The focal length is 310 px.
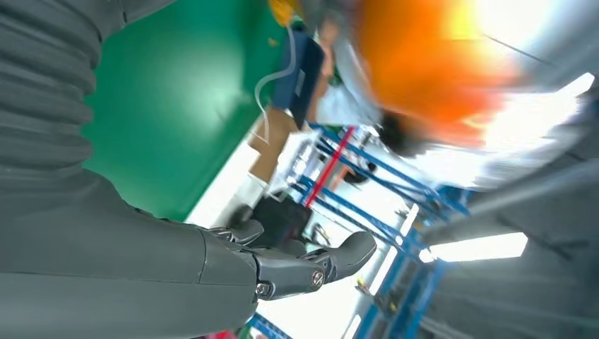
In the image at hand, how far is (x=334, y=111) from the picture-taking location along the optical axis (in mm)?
1110

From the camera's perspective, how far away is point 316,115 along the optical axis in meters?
1.15

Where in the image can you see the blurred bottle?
(424,57)

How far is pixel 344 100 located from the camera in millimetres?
1085
